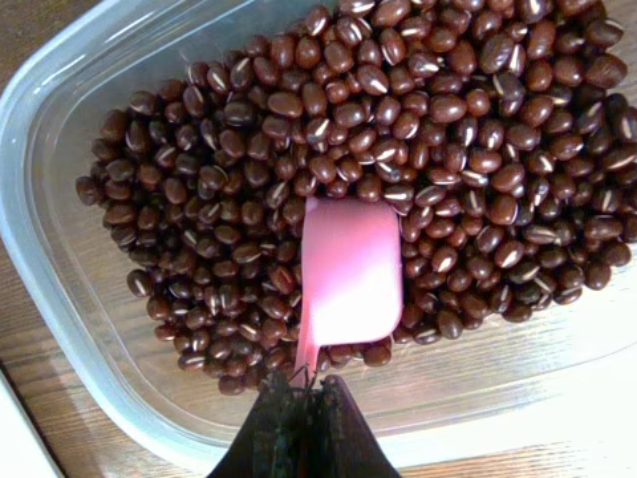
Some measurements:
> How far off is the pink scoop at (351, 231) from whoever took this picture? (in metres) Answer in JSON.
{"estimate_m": 0.107}
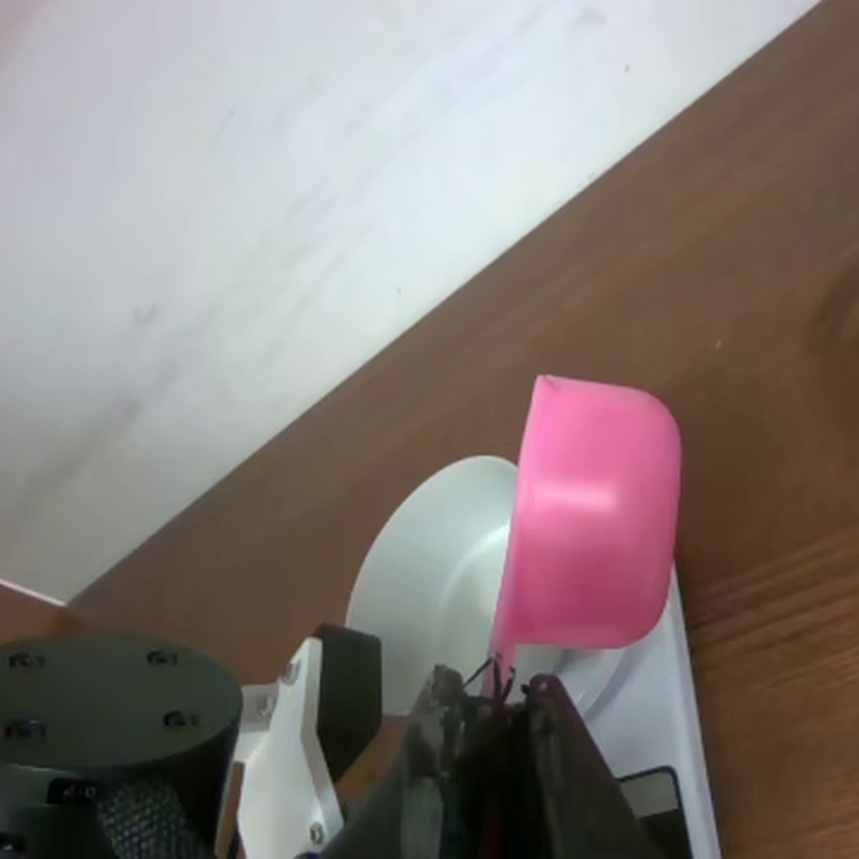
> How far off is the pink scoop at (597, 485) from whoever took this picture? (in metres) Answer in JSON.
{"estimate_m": 0.104}
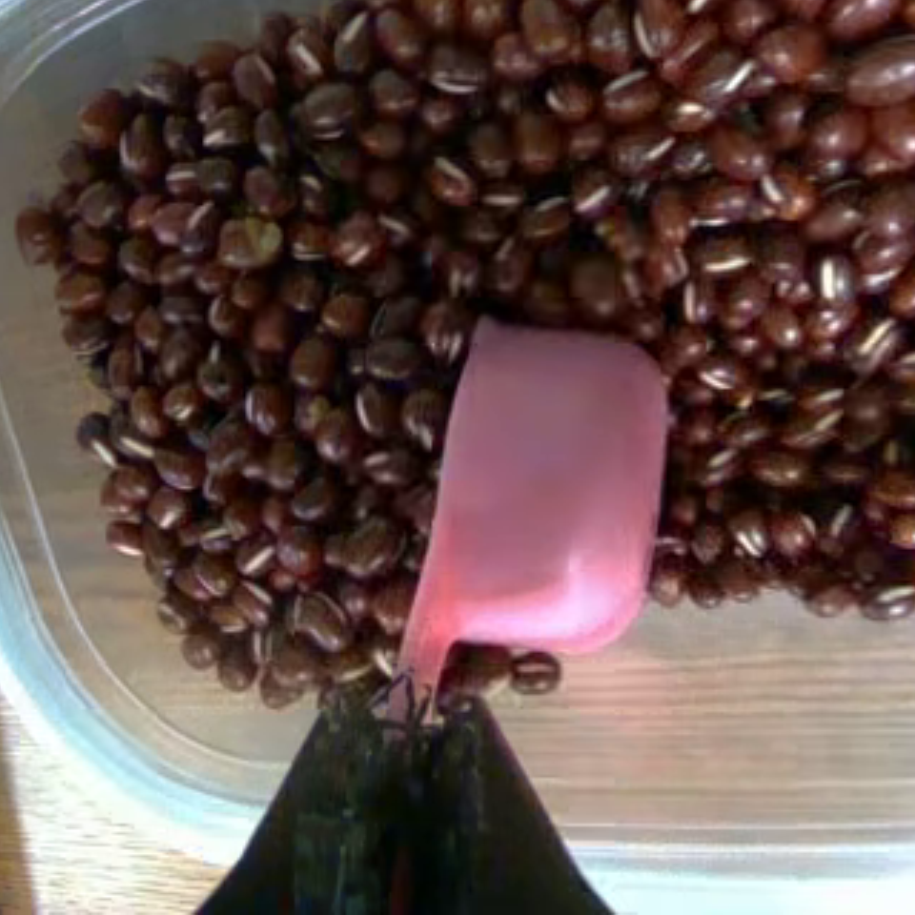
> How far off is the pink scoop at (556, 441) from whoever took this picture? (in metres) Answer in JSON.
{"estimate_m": 0.110}
